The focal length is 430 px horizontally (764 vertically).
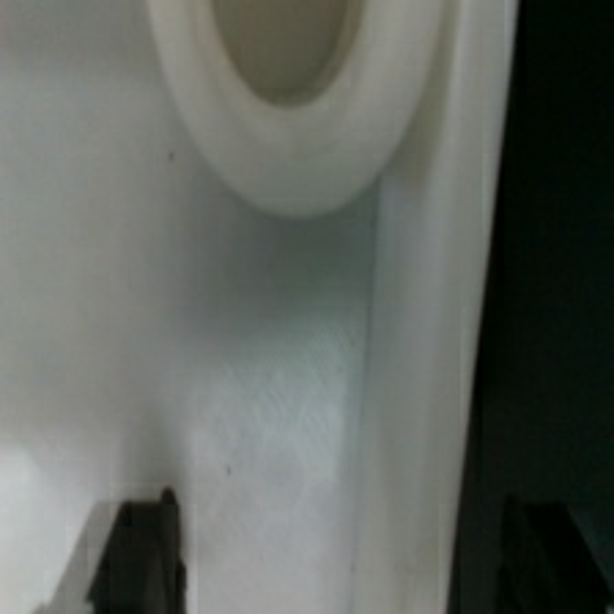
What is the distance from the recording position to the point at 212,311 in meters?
0.080

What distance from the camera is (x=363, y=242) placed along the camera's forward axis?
0.268 feet

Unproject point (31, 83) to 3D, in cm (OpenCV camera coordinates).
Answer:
(-4.4, -1.9, 6.9)

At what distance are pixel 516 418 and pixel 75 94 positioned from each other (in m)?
0.087

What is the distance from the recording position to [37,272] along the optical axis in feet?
0.242

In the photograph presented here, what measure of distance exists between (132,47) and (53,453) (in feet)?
0.145

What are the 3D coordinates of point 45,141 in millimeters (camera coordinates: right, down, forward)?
(-43, -15, 70)

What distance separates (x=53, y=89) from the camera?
0.069m

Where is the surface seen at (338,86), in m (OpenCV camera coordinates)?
(0.005, -0.020, 0.073)

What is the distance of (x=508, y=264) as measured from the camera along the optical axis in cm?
8.0

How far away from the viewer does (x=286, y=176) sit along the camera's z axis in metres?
0.073

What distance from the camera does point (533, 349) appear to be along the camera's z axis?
0.085m

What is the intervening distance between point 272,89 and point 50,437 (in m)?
0.054

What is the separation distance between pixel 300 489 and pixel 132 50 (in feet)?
0.182

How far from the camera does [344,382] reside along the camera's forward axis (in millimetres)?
86

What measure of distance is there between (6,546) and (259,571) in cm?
4.8

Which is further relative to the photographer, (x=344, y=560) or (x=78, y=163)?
(x=344, y=560)

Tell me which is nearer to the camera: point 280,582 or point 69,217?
point 69,217

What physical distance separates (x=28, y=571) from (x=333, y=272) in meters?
0.067

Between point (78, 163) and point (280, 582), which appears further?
point (280, 582)

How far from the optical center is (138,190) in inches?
2.91
